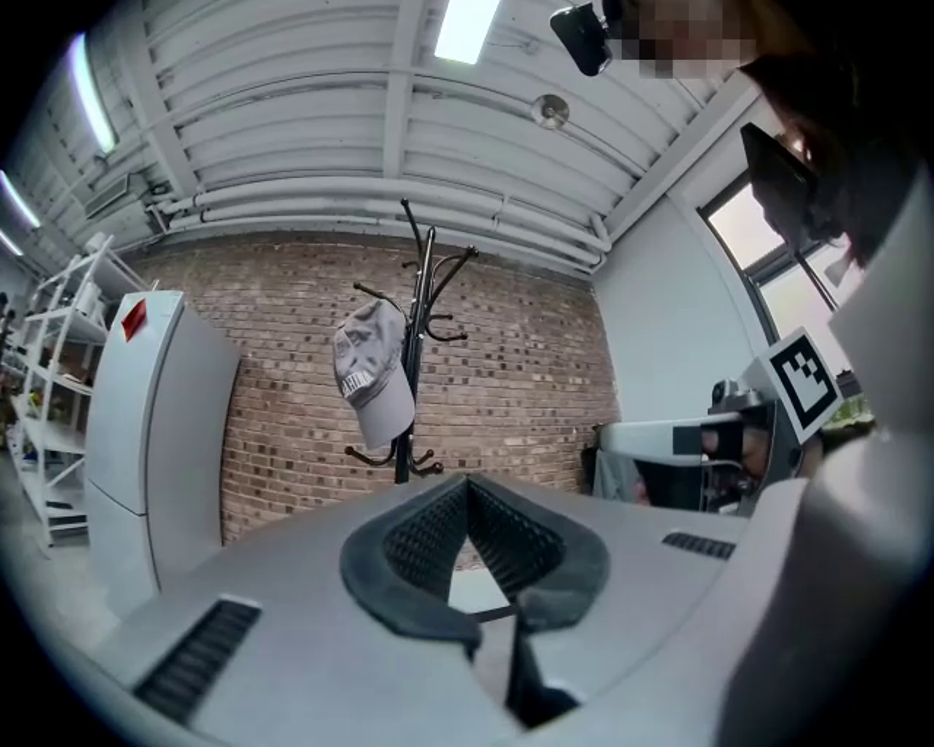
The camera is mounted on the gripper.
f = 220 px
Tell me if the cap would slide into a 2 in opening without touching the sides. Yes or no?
no

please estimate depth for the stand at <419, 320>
21.4 in

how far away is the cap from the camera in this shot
15.0 in

